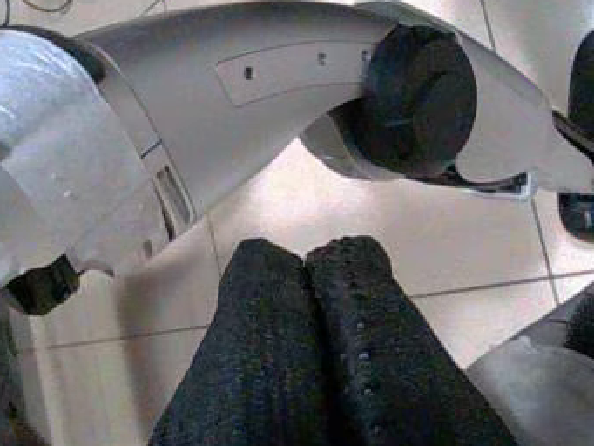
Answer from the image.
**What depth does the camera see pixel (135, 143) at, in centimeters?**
Pixel (135, 143) sits about 24.2 cm away.

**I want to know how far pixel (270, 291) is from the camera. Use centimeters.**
Roughly 7.9 cm.

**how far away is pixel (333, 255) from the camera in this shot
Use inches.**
Maybe 3.8 in.

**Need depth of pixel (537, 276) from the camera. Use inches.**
29.3 in, roughly.

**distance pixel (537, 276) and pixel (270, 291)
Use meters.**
Around 0.711 m, point to point.

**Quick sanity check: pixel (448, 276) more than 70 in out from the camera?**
no

